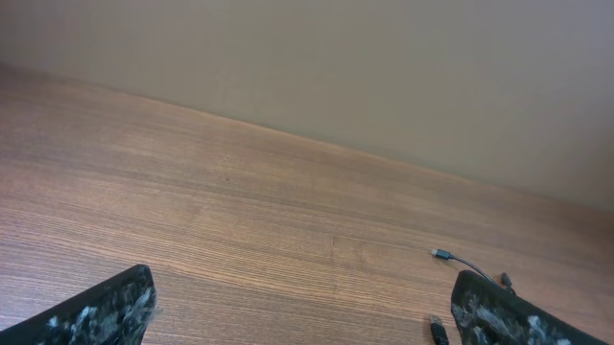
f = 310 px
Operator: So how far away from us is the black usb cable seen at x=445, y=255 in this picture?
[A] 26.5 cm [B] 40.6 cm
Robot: B
